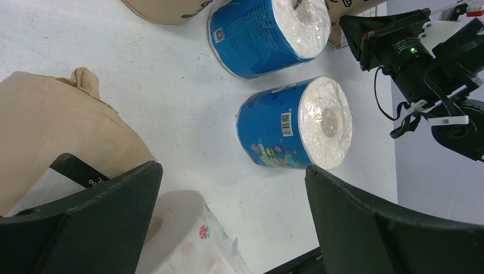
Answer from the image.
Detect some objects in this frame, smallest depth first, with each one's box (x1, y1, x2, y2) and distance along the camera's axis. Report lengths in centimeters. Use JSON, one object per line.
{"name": "brown paper bag", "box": [0, 68, 155, 216], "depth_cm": 12.7}
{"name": "white floral paper roll", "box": [136, 191, 250, 274], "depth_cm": 16.6}
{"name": "blue toilet paper roll", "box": [209, 0, 314, 79], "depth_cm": 26.7}
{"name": "blue toilet paper roll", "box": [237, 79, 313, 169], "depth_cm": 28.7}

